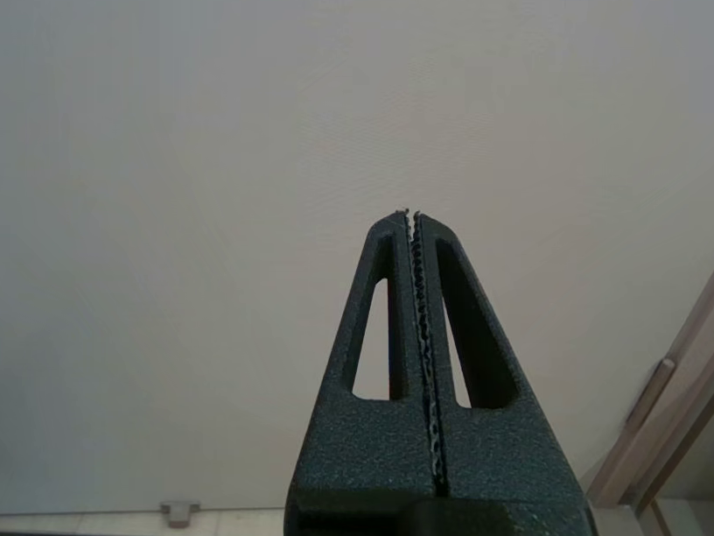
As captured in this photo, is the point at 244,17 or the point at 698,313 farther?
the point at 698,313

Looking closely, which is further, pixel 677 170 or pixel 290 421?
pixel 290 421

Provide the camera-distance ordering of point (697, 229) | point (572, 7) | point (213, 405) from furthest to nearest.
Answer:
point (213, 405)
point (697, 229)
point (572, 7)

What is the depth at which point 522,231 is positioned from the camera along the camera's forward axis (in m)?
0.54

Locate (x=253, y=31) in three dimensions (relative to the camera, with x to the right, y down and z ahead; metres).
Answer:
(-0.079, -0.180, 0.425)

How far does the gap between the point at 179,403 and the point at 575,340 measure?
464mm

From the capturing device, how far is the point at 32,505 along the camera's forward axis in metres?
0.80

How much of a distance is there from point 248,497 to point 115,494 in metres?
0.19

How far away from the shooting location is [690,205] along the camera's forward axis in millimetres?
522

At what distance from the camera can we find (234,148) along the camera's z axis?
48.2 centimetres

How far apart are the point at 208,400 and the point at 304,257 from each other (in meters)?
0.24

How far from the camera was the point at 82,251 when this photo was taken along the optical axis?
21.40 inches

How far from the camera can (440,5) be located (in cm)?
41.6

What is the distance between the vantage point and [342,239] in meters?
0.54

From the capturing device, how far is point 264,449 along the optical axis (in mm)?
736

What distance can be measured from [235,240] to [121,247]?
0.11 m

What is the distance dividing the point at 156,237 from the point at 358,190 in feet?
0.65

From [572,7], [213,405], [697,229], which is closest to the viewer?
[572,7]

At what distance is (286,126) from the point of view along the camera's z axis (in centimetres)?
47.1

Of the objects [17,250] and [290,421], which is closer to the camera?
[17,250]

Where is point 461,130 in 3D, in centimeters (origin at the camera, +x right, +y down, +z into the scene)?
(8.8, -11.5, 47.6)

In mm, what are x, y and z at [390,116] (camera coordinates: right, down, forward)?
(28, -125, 468)

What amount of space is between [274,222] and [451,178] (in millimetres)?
167
